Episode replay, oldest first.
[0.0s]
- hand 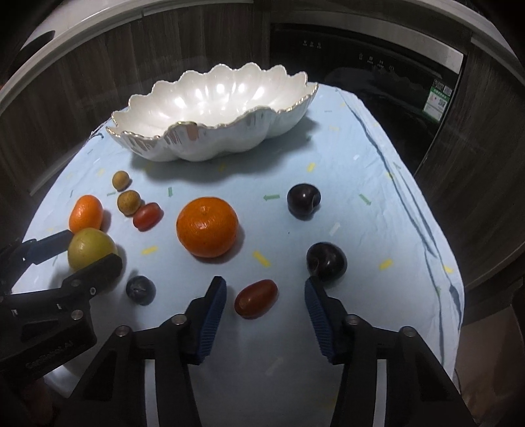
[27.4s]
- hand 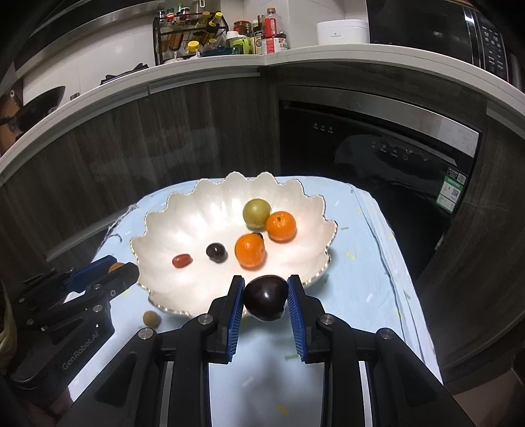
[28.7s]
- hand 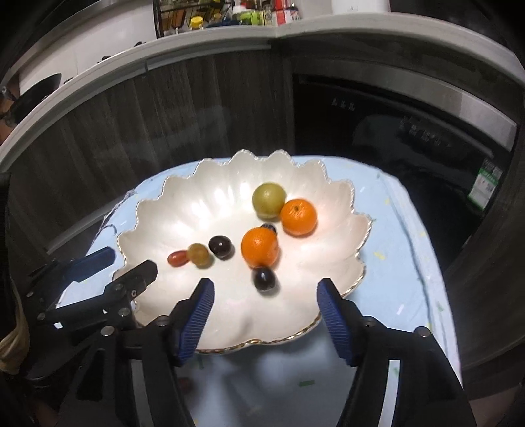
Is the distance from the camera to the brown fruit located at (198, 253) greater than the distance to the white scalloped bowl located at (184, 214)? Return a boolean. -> False
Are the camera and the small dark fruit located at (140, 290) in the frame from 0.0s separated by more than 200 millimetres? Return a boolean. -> False
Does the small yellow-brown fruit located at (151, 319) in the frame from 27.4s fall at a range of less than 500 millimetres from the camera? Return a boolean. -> True
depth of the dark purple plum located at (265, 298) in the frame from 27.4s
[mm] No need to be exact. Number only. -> 106
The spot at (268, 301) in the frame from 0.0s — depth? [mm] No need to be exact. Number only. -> 118
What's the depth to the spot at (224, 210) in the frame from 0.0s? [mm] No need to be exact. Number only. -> 135
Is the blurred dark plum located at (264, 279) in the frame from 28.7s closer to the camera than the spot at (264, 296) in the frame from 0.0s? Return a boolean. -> False
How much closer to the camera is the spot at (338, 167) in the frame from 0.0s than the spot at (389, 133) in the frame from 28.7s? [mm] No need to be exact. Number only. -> 130
